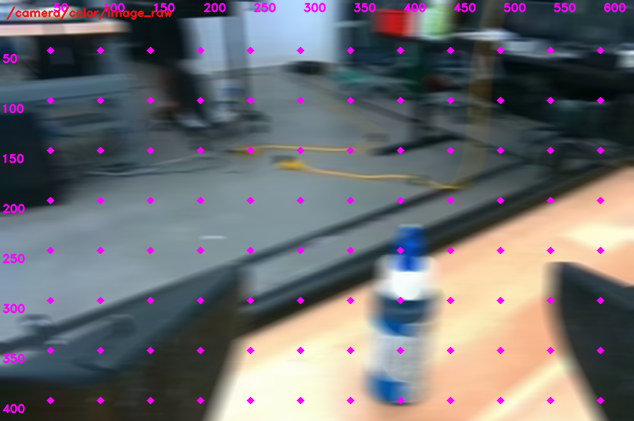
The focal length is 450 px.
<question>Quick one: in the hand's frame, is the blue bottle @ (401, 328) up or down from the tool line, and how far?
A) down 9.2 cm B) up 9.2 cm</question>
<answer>A</answer>
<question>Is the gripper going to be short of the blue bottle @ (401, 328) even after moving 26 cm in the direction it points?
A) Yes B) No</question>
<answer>B</answer>
